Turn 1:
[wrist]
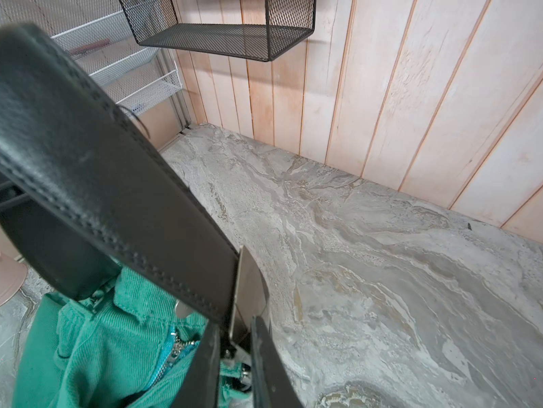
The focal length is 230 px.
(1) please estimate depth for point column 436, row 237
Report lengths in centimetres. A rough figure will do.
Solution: 41 centimetres.
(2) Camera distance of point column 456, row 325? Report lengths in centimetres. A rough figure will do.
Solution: 33 centimetres.
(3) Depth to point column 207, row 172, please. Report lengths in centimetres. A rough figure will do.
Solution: 56 centimetres.
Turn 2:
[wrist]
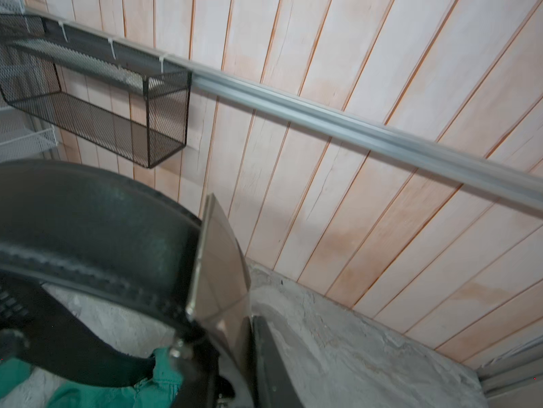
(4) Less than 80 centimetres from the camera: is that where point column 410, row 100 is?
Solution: Yes.
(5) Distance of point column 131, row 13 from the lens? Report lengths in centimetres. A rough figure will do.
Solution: 37 centimetres.
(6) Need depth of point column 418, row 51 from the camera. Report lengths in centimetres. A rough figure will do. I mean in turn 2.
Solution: 33 centimetres.
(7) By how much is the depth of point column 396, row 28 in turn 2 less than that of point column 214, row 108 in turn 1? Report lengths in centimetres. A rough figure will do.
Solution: 32 centimetres.
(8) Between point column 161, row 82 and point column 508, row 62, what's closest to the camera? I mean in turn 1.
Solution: Point column 508, row 62.
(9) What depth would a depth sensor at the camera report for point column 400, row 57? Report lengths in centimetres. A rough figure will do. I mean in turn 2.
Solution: 34 centimetres.
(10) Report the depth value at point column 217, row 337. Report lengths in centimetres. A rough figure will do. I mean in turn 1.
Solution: 7 centimetres.
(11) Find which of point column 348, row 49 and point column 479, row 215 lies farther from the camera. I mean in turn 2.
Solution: Point column 479, row 215.
